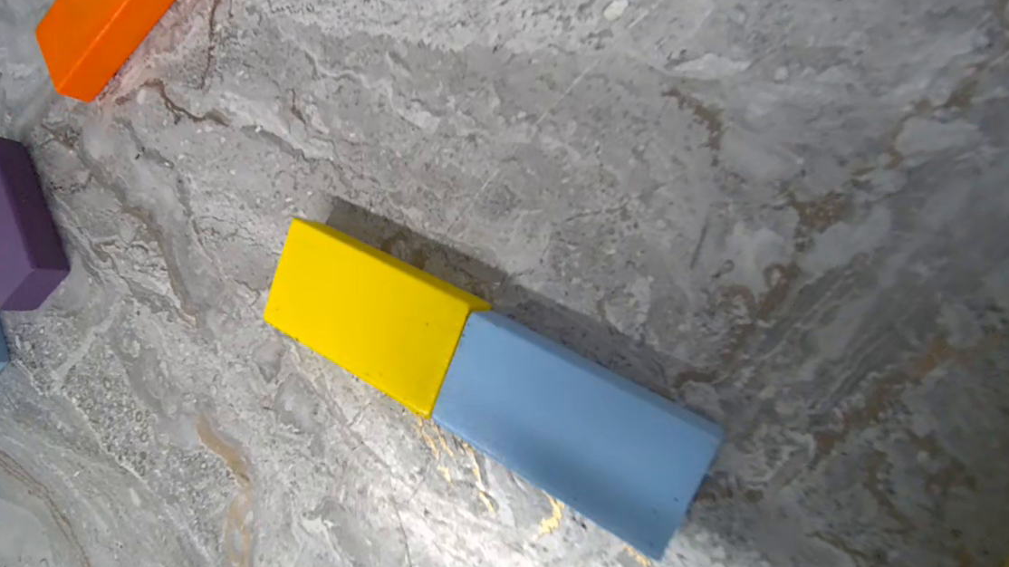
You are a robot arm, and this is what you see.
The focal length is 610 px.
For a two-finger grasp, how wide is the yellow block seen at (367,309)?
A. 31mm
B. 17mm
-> A
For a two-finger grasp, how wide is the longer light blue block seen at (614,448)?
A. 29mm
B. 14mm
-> A
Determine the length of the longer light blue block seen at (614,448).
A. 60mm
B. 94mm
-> A
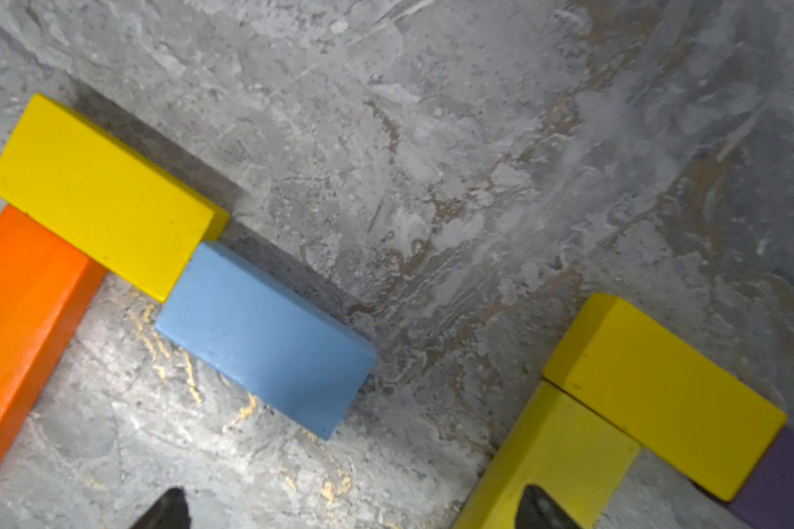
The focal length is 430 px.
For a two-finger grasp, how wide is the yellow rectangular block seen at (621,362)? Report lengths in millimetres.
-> 30mm.
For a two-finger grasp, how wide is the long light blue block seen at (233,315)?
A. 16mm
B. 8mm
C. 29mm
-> C
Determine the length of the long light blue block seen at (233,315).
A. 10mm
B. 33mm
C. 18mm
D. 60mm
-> D
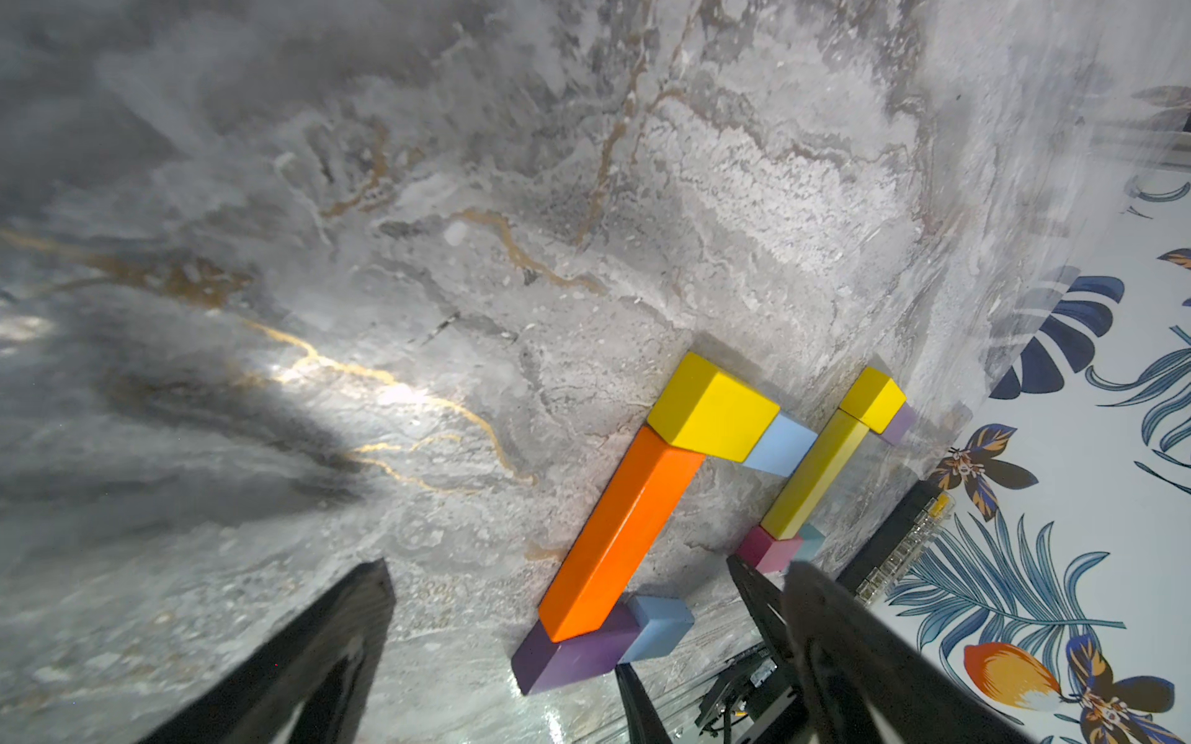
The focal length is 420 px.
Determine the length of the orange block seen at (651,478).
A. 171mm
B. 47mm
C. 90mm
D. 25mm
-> C
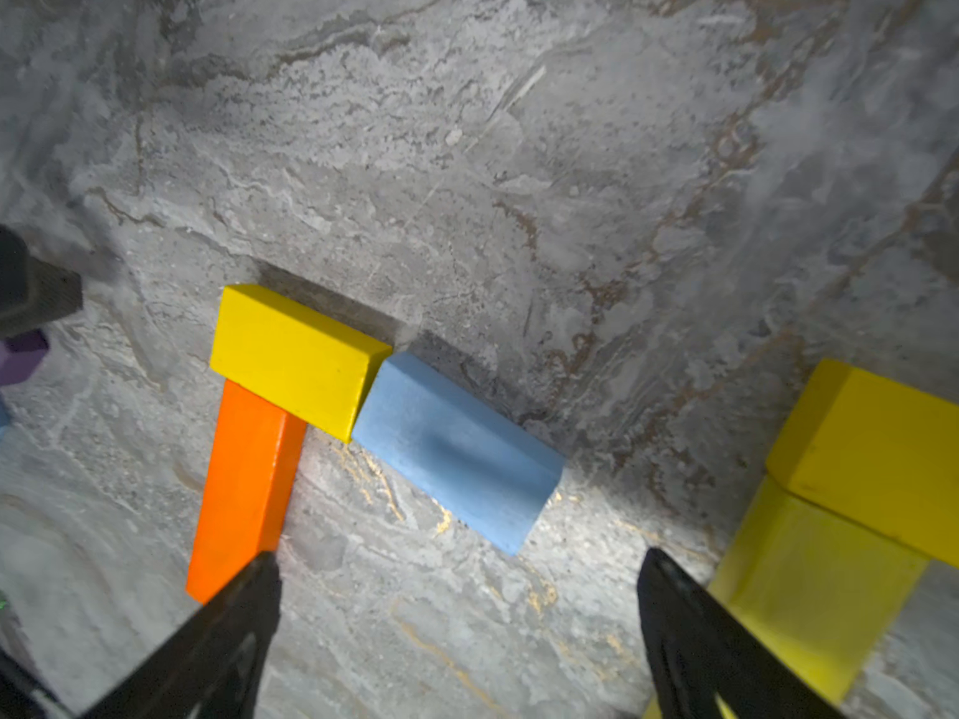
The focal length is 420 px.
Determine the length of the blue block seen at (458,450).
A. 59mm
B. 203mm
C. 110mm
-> A
